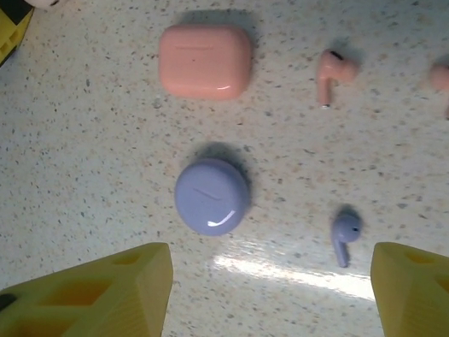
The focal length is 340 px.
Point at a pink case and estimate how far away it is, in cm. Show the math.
Position in the image: (205, 59)
Endpoints: (205, 25), (205, 98)
Size in pixels = 98 - 25 = 73 px
Real size ≈ 4.3 cm
Depth = focal length * real size / size in pixels = 340 * 4.3 / 73 = 20.0 cm
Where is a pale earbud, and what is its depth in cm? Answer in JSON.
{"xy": [346, 225], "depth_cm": 18.8}
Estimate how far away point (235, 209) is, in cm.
20.1
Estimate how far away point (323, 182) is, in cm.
20.0
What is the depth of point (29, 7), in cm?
25.2
